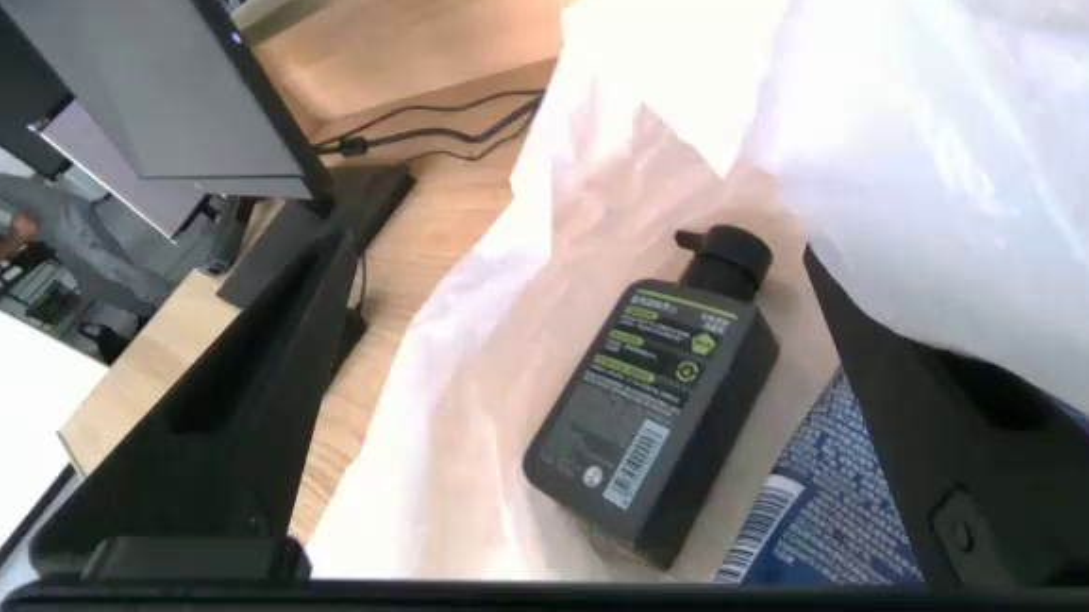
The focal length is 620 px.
### How about the dark bottle, does it exceed 29 millimeters across? Reply YES or NO.
YES

